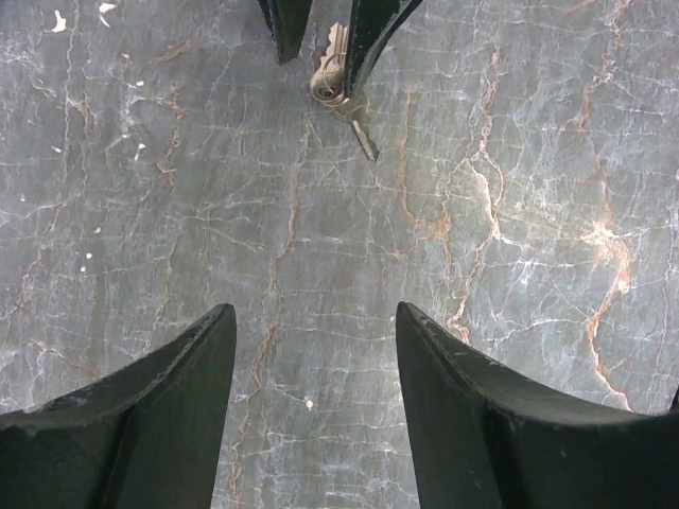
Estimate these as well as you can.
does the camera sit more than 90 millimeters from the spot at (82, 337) yes
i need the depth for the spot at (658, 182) 225 millimeters
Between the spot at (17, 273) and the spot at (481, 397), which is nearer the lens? the spot at (481, 397)
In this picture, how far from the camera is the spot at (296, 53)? 202 millimeters
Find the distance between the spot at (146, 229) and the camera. 224 millimeters
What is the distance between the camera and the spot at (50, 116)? 224 millimeters
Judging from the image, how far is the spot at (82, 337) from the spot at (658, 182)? 292 millimeters
